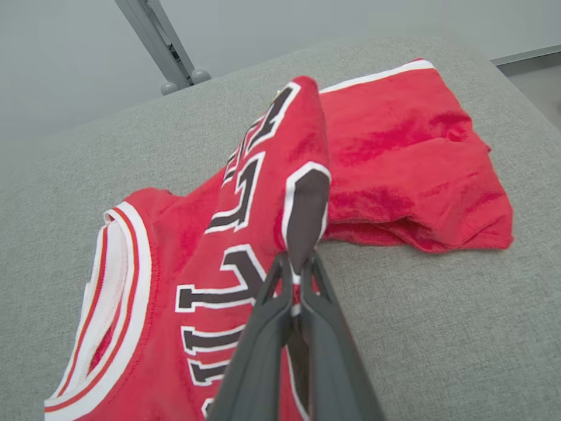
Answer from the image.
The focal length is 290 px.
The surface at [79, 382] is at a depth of 19.0 centimetres.
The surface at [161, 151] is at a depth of 28.4 centimetres.
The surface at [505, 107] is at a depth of 22.1 centimetres.
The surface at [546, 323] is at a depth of 14.7 centimetres.
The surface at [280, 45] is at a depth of 60.1 centimetres.
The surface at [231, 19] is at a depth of 54.5 centimetres.
